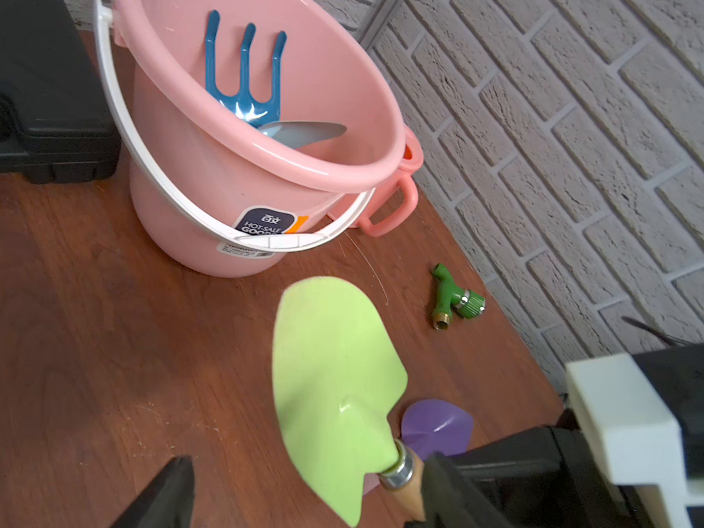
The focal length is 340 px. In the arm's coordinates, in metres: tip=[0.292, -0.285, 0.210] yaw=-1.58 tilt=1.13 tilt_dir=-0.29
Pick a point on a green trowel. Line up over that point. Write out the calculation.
Green trowel: at (339, 375)
Spot straight below the gripper: (164, 492)
Error right in the image ≈ 0.035 m
Error up in the image ≈ 0.037 m
Image right, in the arm's axes = (cos(yaw), sin(yaw)) = (cos(-1.58), sin(-1.58)) = (-0.009, -1.000)
Image up, in the arm's axes = (-sin(yaw), cos(yaw)) = (1.000, -0.009)
Move = error right × image right + error up × image up = 0.035 × (-0.009, -1.000) + 0.037 × (1.000, -0.009) = (0.037, -0.035) m
Target = tip + move = (0.292, -0.285) + (0.037, -0.035) = (0.329, -0.320) m
Length of the move = √(0.037² + (-0.035)²) = 0.051 m
Lined up before moving (within 0.02 m)? 0.051 ≥ 0.02, so no
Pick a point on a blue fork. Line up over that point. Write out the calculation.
Blue fork: at (261, 112)
Spot straight below the gripper: (164, 492)
Error right in the image ≈ 0.006 m
Error up in the image ≈ 0.291 m
Image right, in the arm's axes = (cos(yaw), sin(yaw)) = (cos(-1.58), sin(-1.58)) = (-0.009, -1.000)
Image up, in the arm's axes = (-sin(yaw), cos(yaw)) = (1.000, -0.009)
Move = error right × image right + error up × image up = 0.006 × (-0.009, -1.000) + 0.291 × (1.000, -0.009) = (0.291, -0.009) m
Target = tip + move = (0.292, -0.285) + (0.291, -0.009) = (0.583, -0.294) m
Length of the move = √(0.291² + (-0.009)²) = 0.291 m
Lined up before moving (within 0.02 m)? 0.291 ≥ 0.02, so no
